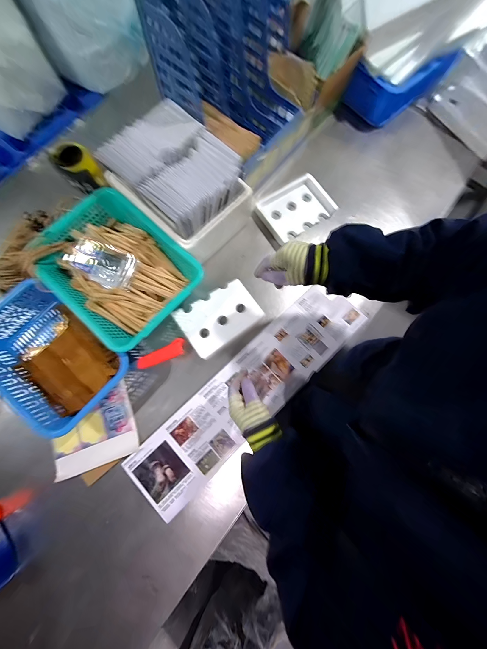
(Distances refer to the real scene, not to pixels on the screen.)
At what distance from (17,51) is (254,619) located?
8.533 feet

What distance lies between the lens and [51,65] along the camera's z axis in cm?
126.8

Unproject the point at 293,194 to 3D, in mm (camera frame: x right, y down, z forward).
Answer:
(148, -387, 668)

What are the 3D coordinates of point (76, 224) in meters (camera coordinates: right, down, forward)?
(-0.410, -0.245, 0.548)

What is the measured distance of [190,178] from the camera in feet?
1.587

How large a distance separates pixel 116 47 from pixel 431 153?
1.645 m

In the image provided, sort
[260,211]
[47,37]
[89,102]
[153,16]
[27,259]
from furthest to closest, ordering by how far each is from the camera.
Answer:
[89,102] > [47,37] > [260,211] > [27,259] > [153,16]

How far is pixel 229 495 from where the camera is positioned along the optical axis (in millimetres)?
511

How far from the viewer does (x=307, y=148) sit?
684 millimetres

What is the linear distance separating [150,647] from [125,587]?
0.237 m

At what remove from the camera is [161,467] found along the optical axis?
51.7 cm

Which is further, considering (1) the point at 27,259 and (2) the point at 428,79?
(2) the point at 428,79

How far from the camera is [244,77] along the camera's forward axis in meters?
0.555

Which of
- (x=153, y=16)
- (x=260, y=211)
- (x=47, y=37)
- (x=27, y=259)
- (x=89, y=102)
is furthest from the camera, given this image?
(x=89, y=102)

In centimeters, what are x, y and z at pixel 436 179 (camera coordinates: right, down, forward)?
(61.1, -45.9, 71.0)

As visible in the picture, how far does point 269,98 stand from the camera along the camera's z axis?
60.4 cm

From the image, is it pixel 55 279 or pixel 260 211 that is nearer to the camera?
pixel 55 279

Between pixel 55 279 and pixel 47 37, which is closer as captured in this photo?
pixel 55 279

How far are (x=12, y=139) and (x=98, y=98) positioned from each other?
1.926 feet

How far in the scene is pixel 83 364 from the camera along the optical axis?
1.776 ft

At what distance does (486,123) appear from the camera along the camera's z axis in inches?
25.86

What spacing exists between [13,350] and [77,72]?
170.9 cm

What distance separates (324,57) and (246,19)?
199 millimetres
